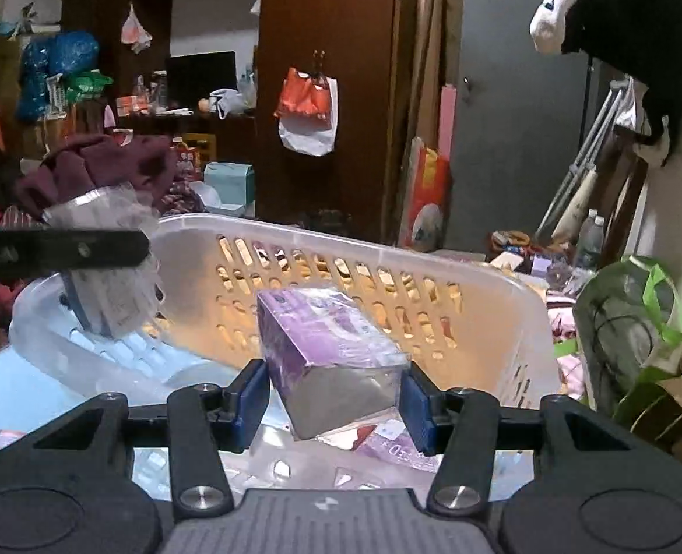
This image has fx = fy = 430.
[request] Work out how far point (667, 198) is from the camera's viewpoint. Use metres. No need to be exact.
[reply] 1.0
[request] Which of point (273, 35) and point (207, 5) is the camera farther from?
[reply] point (207, 5)
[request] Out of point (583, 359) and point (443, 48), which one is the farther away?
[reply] point (443, 48)
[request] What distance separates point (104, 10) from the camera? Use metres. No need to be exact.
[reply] 2.4
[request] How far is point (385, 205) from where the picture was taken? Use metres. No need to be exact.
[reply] 2.4
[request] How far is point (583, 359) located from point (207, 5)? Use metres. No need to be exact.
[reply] 3.2
